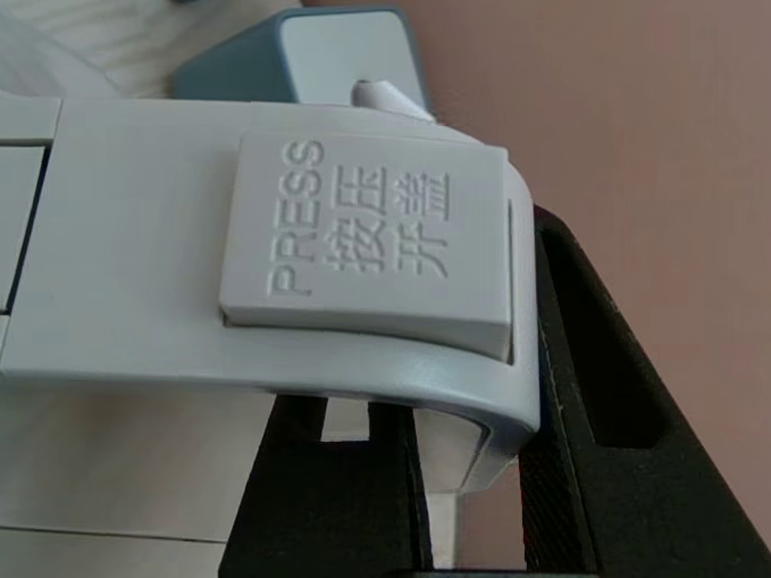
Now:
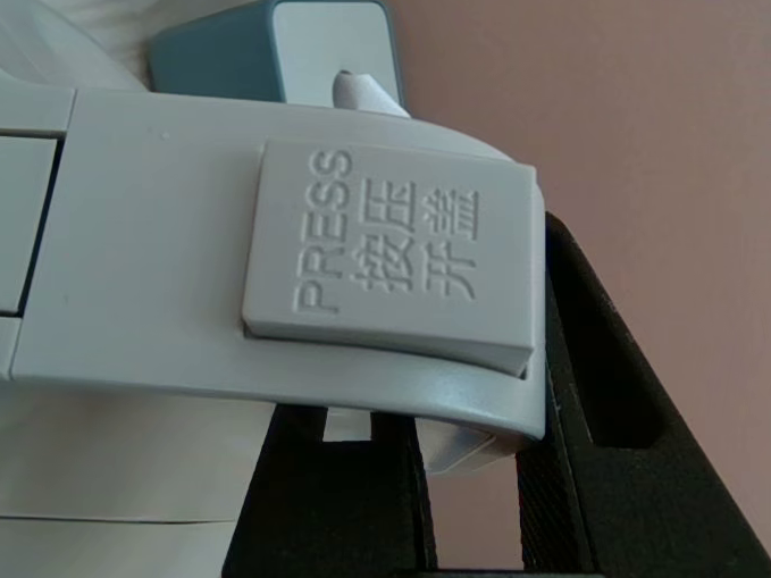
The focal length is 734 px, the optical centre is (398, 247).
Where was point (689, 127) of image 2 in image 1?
[732, 99]
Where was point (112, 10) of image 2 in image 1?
[134, 48]
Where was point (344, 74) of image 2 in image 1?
[362, 83]
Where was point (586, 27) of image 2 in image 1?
[609, 10]
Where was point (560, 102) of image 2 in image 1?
[592, 91]
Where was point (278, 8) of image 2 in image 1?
[287, 23]
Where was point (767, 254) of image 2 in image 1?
out of view
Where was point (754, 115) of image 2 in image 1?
out of view
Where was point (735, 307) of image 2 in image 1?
out of view
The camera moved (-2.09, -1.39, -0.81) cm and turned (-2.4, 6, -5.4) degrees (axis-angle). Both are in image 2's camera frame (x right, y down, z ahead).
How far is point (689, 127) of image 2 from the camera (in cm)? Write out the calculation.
Match in image 1: (732, 99)
Lens distortion: small
With the camera's turn undone = (732, 99) rotated by (2.4, -6, 5.4) degrees = (659, 101)
Disparity in x = 659 - 689 = -30 px
Pixels from centre = 659 - 398 = 261 px
Depth = (focal length * move right - pixels from centre * move ahead) / disparity = (734 * (-2.09) - 261 * (-0.81)) / (-30) = (-1534.06 - (-211.41)) / (-30) = -1322.65 / (-30) = 44.1 cm
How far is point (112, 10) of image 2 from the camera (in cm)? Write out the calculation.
Match in image 1: (134, 48)
Lens distortion: small
With the camera's turn undone = (134, 48) rotated by (2.4, -6, 5.4) degrees = (62, -24)
Disparity in x = 62 - 112 = -50 px
Pixels from centre = 62 - 398 = -336 px
Depth = (focal length * move right - pixels from centre * move ahead) / disparity = (734 * (-2.09) - (-336) * (-0.81)) / (-50) = (-1534.06 - 272.16) / (-50) = -1806.22 / (-50) = 36.1 cm
